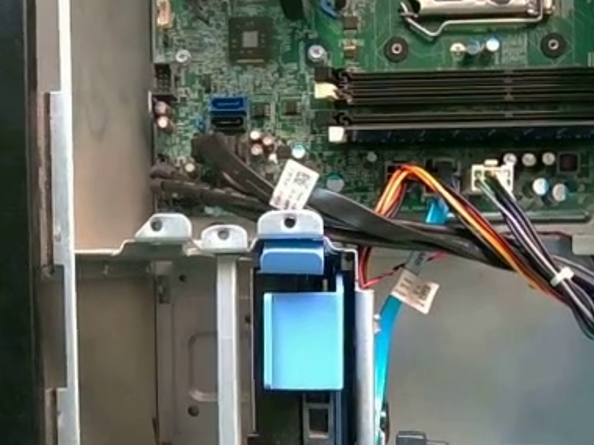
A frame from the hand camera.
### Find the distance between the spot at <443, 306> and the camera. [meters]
0.319 meters

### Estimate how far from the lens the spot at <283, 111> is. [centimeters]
30.9 centimeters

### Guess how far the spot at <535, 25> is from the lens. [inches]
12.1 inches

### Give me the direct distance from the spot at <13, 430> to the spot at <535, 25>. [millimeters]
284 millimeters

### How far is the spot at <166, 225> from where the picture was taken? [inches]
6.6 inches

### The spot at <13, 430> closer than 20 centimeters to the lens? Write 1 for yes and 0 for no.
1

